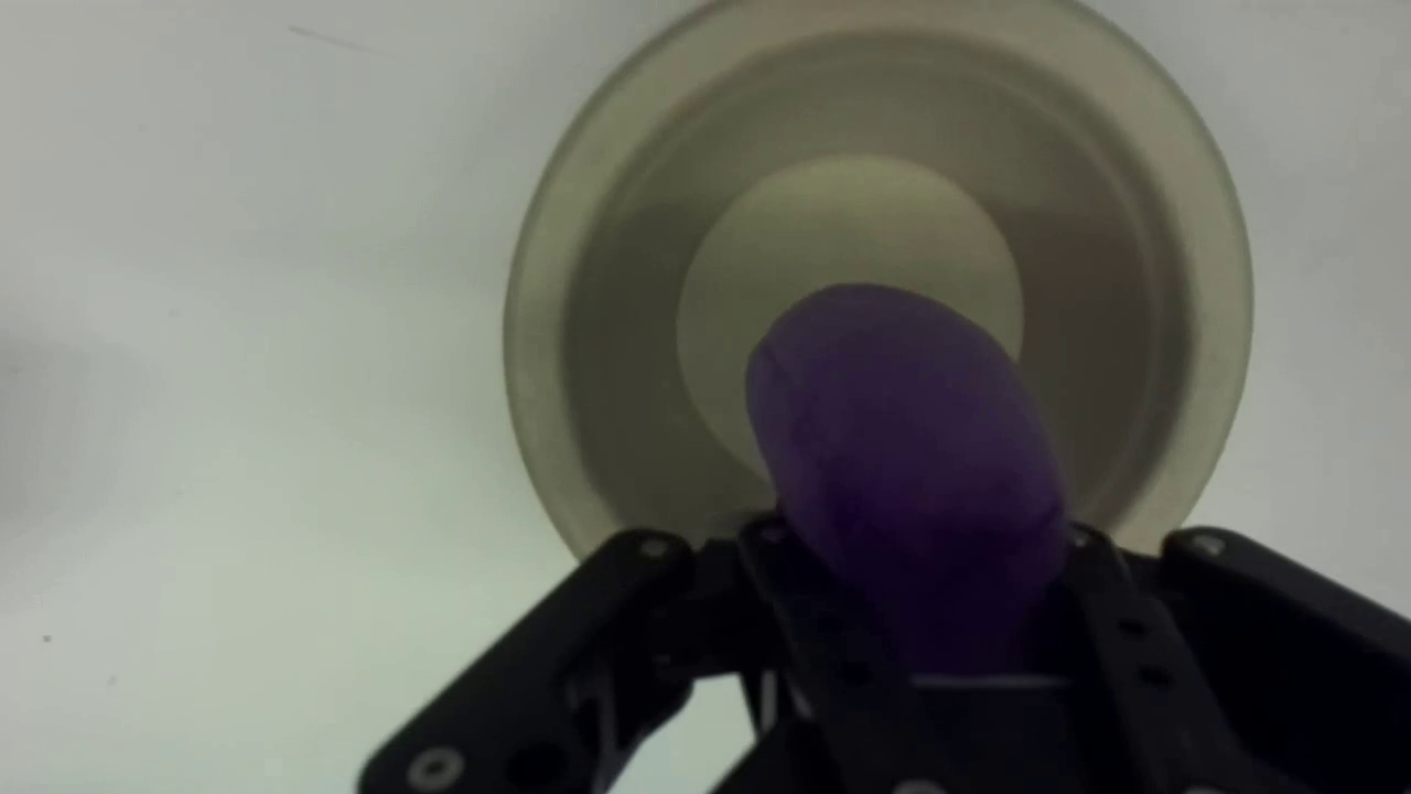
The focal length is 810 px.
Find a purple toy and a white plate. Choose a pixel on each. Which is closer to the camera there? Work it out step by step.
Purple toy: pixel (898, 409), depth ~ 13.0 cm
White plate: pixel (540, 332), depth ~ 17.5 cm
Compare the depths: 13.0 < 17.5
Answer: purple toy
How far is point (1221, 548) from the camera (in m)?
0.119
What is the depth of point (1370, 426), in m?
0.212
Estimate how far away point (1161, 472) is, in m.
0.182
